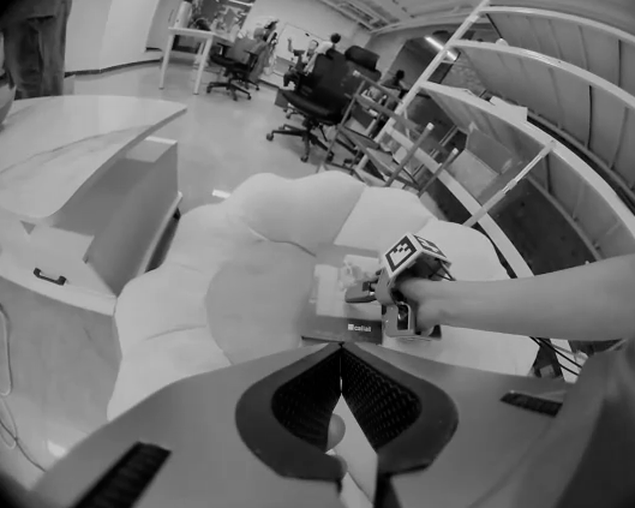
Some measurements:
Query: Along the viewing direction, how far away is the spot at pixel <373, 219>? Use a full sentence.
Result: The spot at pixel <373, 219> is at a depth of 491 millimetres.
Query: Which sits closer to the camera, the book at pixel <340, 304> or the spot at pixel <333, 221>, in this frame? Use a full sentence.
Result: Of the book at pixel <340, 304> and the spot at pixel <333, 221>, the one in front from the camera's view is the book at pixel <340, 304>.
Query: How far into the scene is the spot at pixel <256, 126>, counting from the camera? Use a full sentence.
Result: The spot at pixel <256, 126> appears at a camera distance of 1581 millimetres.
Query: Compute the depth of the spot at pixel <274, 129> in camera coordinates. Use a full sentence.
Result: By my estimate, the spot at pixel <274, 129> is 1710 millimetres from the camera.
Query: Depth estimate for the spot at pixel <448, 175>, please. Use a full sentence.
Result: Looking through the camera, the spot at pixel <448, 175> is about 690 millimetres away.
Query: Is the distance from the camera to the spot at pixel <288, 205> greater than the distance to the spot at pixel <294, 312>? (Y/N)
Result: Y.
